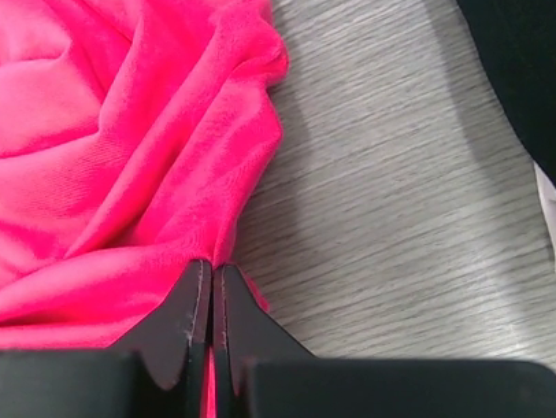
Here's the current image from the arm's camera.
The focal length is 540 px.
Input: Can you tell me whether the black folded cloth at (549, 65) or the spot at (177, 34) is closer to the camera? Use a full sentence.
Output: Out of the black folded cloth at (549, 65) and the spot at (177, 34), closest to the camera is the black folded cloth at (549, 65).
